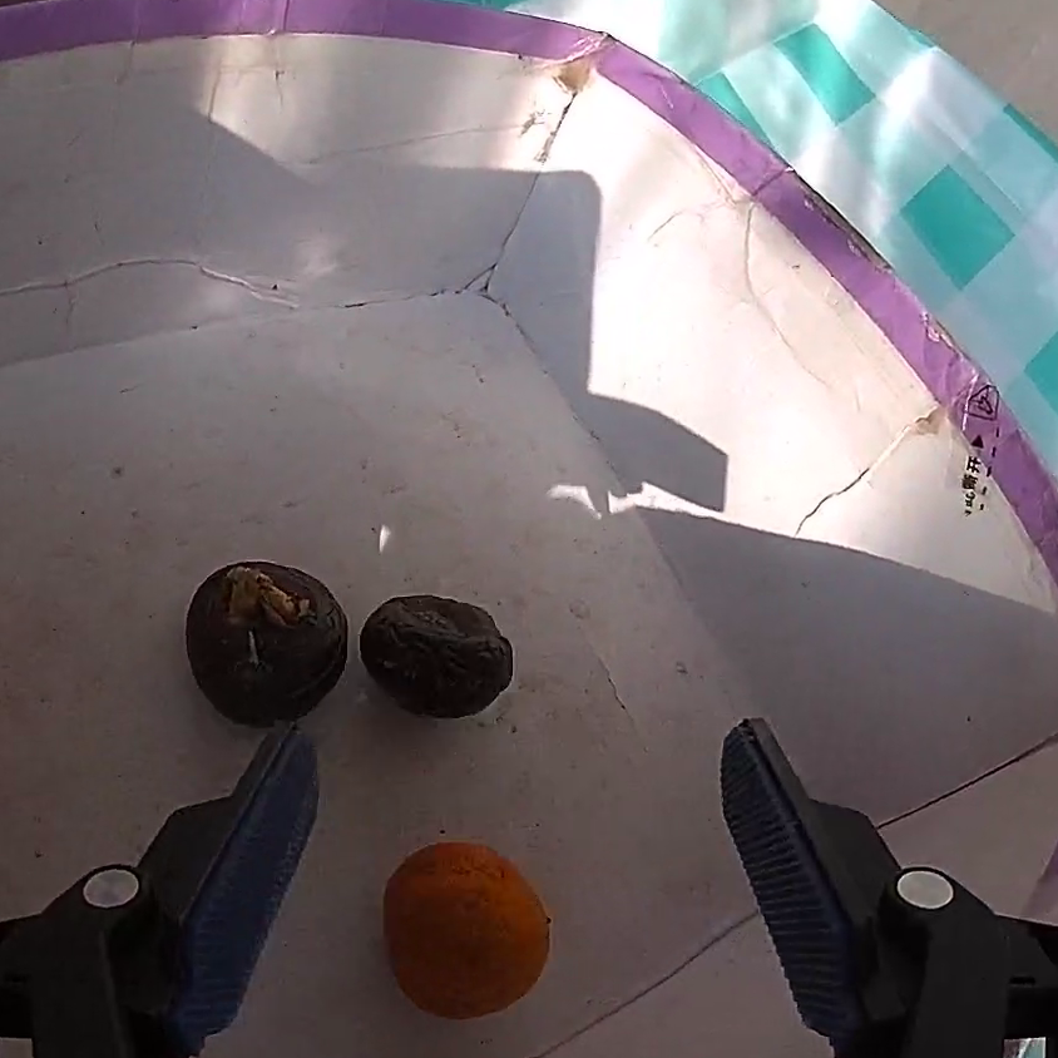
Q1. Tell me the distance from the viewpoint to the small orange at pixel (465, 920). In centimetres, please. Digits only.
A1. 14

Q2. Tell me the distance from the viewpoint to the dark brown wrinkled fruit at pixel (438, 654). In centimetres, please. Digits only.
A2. 18

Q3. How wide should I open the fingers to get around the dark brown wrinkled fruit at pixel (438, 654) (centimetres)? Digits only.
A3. 4

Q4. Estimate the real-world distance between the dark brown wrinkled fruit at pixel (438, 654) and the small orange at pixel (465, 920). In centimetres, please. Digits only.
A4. 6

